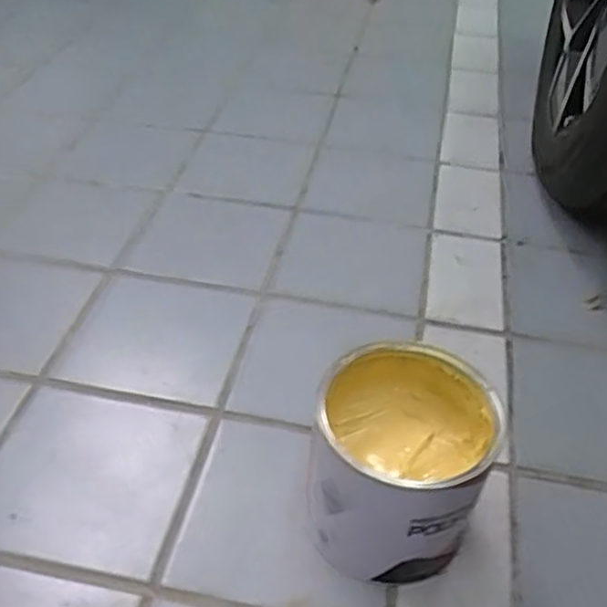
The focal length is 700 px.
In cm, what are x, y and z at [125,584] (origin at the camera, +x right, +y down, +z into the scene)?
(-15.7, 24.8, 60.3)

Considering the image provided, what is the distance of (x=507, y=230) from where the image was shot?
3.561ft

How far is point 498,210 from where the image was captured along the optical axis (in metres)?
1.133

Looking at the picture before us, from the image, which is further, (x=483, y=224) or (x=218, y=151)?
(x=218, y=151)

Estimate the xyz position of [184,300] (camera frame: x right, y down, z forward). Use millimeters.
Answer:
(-160, -4, 943)

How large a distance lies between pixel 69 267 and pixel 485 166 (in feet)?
2.395

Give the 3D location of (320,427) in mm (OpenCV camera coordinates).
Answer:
(14, 101, 562)

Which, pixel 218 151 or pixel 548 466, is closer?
pixel 548 466

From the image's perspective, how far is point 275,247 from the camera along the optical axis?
1046 millimetres

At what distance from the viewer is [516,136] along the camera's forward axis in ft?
4.408

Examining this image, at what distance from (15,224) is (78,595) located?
2.535 ft

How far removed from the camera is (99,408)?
0.756 meters

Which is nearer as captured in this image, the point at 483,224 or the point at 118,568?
the point at 118,568

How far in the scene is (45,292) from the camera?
3.120 ft

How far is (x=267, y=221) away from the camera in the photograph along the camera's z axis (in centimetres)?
105.5

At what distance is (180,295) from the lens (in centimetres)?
94.2

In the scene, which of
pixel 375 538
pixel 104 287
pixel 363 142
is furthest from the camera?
pixel 363 142

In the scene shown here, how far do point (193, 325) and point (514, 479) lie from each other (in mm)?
464

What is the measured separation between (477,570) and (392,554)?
10.8cm

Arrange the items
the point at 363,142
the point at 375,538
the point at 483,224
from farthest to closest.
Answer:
the point at 363,142, the point at 483,224, the point at 375,538

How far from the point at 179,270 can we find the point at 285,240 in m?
0.163

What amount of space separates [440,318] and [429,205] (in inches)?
10.98

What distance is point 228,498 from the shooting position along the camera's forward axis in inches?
27.55
